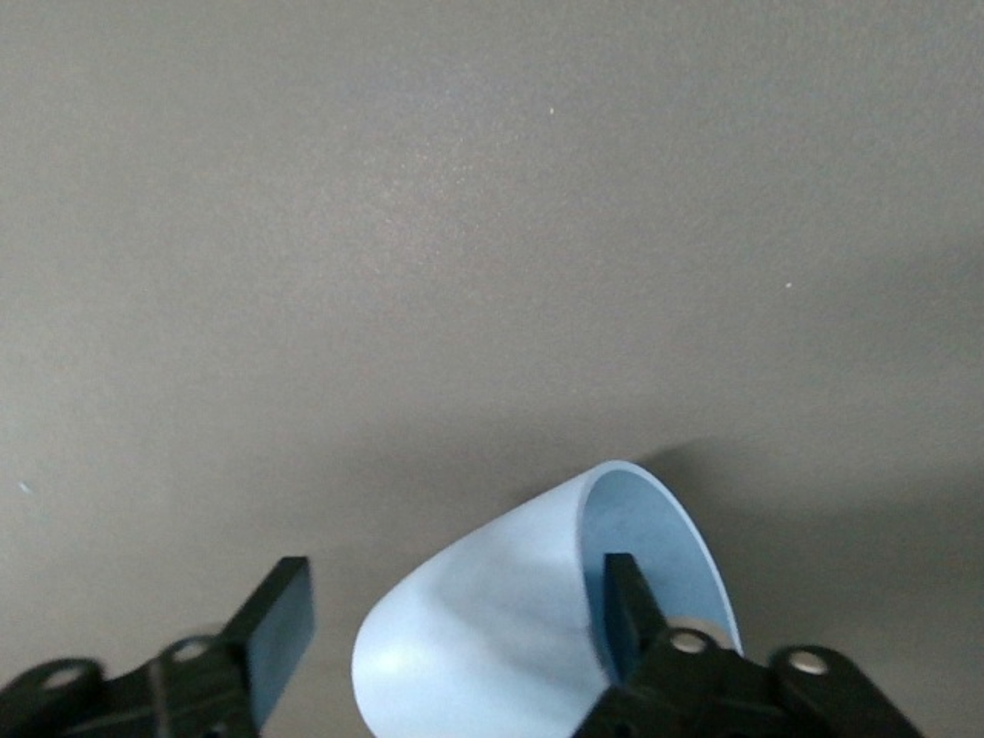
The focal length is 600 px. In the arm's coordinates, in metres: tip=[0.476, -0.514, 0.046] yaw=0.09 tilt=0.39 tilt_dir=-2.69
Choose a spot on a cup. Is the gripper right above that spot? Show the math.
Cup: pixel (506, 614)
Where the gripper would land: (459, 600)
Error right in the picture ≈ 0.019 m
Error up in the picture ≈ 0.009 m, ignoring height (the point only appears below the landing spot because of the viewpoint)
Picture right, in the arm's axes = (cos(yaw), sin(yaw)) = (cos(0.09), sin(0.09)) = (0.996, 0.090)
Picture up, in the arm's axes = (-sin(yaw), cos(yaw)) = (-0.090, 0.996)
Move = error right × picture right + error up × picture up = 0.019 × (0.996, 0.090) + 0.009 × (-0.090, 0.996) = (0.018, 0.011) m
New position = tip + move = (0.476, -0.514) + (0.018, 0.011) = (0.494, -0.503) m
Distance to move = √(0.018² + 0.011²) = 0.021 m
Lined up (within 0.02 m)? 0.021 ≥ 0.02, so no
